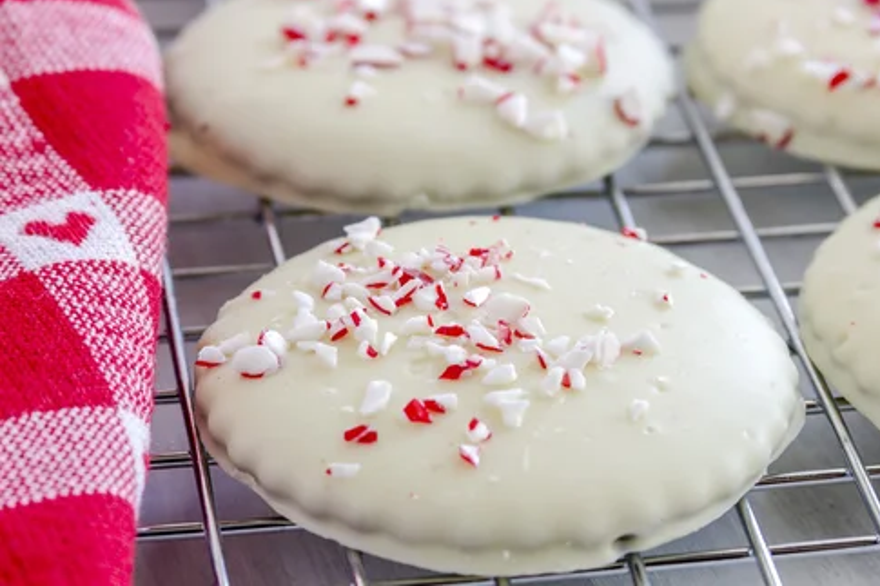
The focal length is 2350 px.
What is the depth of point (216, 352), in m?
0.220
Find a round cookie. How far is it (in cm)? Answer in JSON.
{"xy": [496, 396], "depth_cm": 20.9}
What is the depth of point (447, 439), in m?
0.207
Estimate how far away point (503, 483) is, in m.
0.205
